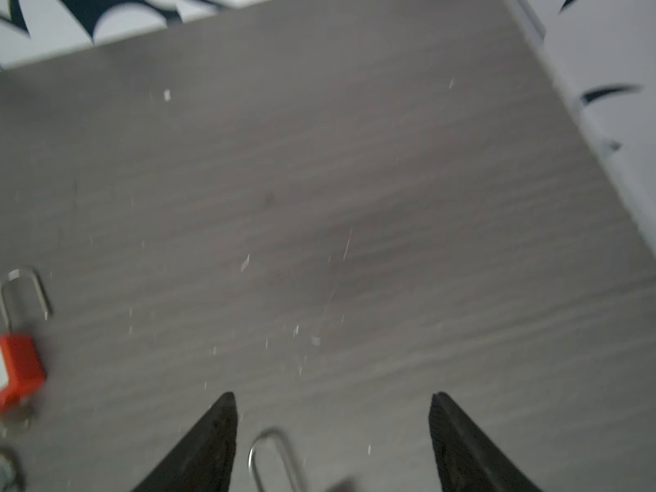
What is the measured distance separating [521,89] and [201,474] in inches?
14.59

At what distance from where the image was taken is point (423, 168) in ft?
0.860

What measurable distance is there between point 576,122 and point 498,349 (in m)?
0.222

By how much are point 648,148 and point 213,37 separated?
19.11 inches

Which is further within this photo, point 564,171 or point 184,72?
point 184,72

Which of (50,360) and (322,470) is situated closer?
(322,470)

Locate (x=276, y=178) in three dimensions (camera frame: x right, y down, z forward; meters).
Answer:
(-0.050, -0.062, 0.273)

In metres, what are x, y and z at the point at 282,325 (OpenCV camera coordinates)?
(-0.038, 0.062, 0.231)

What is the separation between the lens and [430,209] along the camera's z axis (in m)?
0.249

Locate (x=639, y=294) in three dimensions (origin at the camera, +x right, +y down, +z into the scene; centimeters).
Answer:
(24.7, 3.6, 21.2)

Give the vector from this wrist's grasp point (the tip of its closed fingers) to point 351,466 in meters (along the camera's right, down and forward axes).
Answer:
(0.016, 0.097, 0.103)

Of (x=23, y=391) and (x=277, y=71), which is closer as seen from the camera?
(x=23, y=391)

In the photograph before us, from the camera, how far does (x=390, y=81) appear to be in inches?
11.68

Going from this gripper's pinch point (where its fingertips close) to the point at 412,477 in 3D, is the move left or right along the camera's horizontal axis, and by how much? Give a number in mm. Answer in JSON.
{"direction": "right", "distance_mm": 58}

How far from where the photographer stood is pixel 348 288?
9.26 inches

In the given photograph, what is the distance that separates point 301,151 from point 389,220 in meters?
0.111

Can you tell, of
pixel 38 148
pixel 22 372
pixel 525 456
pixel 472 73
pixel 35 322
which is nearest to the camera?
pixel 525 456

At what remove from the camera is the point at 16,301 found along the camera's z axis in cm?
26.2

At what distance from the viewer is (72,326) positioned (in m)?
0.249

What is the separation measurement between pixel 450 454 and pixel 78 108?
456mm

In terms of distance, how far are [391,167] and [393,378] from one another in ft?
0.578

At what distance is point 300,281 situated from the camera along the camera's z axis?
9.47 inches

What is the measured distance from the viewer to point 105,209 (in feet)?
0.925

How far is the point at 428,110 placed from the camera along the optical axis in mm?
281

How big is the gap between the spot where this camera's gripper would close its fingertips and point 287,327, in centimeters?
14.1

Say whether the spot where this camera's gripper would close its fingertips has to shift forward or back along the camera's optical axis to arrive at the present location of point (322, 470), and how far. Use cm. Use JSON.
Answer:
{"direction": "forward", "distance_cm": 10.4}

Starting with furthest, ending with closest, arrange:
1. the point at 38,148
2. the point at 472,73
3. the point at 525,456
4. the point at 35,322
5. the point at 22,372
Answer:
the point at 38,148 > the point at 472,73 > the point at 35,322 > the point at 22,372 > the point at 525,456
